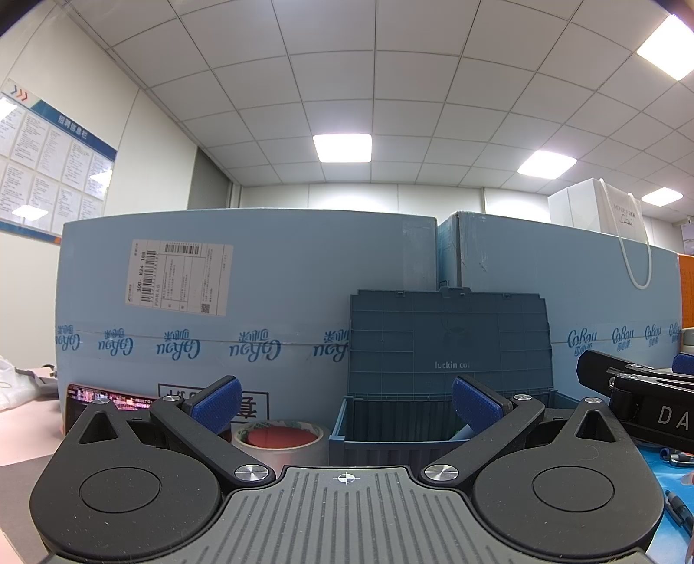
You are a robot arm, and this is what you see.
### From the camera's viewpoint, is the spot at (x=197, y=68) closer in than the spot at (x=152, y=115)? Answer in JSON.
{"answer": true}

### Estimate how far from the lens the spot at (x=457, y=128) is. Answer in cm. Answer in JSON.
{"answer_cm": 263}

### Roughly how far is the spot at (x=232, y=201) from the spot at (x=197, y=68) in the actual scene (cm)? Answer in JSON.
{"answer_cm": 232}

